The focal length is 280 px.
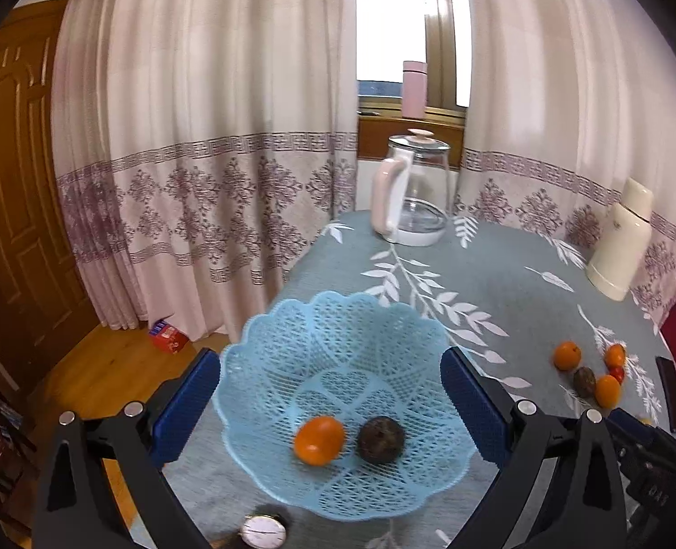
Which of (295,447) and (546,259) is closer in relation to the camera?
(295,447)

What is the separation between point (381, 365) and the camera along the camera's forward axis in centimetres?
27.2

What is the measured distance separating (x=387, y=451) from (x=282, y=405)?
100 mm

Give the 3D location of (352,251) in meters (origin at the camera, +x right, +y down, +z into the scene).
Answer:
(0.024, -0.039, 0.462)

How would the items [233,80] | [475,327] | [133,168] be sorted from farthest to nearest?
[133,168]
[233,80]
[475,327]

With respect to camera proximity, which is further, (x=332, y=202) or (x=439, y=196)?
(x=332, y=202)

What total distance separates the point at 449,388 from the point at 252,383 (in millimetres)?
170

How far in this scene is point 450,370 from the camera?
0.333 ft

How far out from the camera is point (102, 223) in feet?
2.942

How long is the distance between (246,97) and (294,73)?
0.443ft

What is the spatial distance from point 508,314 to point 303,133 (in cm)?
57.8

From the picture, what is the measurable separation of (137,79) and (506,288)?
1.246 metres

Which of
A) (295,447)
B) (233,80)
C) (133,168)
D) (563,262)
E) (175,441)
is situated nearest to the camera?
(175,441)

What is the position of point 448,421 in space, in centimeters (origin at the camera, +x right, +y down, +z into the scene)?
(9.6, 12.6, 19.9)

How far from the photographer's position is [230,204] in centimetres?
75.8

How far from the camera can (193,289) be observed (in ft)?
3.235

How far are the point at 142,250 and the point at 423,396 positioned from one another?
1.162 meters

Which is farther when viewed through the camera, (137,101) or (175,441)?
(137,101)

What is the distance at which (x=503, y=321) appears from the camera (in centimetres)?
33.0

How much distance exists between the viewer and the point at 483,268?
0.434m

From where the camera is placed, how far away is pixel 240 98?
0.557m

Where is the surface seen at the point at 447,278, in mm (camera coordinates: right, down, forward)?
(171, 6, 408)

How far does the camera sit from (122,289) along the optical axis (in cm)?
108.3
